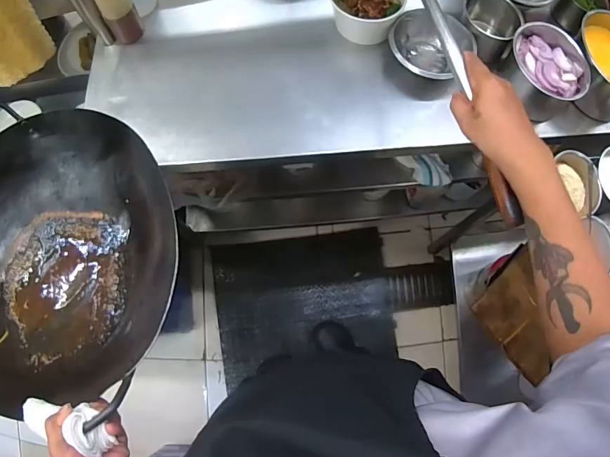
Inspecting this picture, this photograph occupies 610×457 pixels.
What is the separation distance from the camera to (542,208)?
375mm

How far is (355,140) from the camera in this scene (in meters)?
0.719

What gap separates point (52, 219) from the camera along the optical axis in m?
0.599

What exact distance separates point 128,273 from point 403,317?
3.487 ft

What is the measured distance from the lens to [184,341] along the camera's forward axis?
1.373 meters

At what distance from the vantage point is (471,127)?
0.417 m

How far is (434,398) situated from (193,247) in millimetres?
1176

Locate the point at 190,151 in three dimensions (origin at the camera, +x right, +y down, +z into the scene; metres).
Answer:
(-0.189, -0.126, 0.693)

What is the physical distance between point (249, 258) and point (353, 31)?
95.1cm

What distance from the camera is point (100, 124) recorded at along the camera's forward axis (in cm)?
56.0

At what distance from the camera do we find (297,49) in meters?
0.765

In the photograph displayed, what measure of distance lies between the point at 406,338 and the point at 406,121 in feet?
2.975

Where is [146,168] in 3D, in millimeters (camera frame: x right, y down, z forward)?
(-204, -74, 529)

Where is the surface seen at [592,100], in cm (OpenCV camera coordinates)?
(57.5, -22.5, 69.3)

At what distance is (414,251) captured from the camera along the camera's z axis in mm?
1483

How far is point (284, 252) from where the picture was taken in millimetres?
1492

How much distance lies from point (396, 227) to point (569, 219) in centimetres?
111.1
